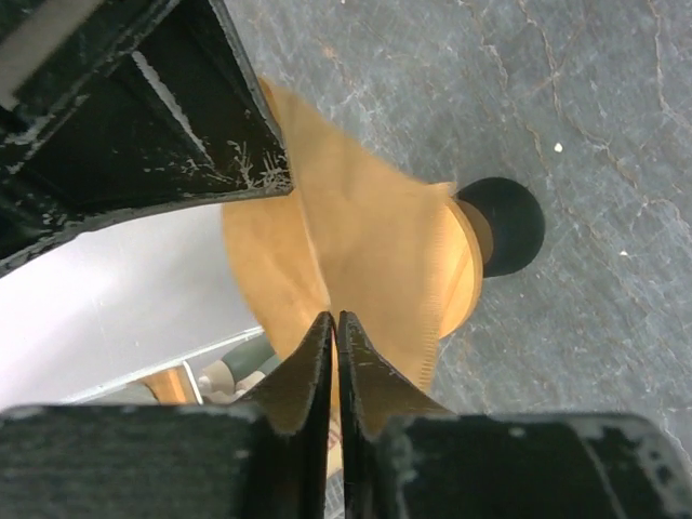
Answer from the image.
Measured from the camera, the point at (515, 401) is 46.7 cm away.
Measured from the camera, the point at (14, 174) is 9.8 cm away.
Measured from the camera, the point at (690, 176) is 32.4 cm away.
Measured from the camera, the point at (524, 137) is 40.0 cm away.
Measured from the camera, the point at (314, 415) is 7.1 cm away.
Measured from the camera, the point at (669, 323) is 35.3 cm away.
